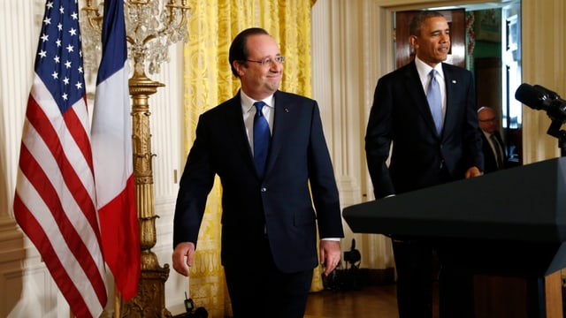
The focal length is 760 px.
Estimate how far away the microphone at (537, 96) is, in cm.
252.7
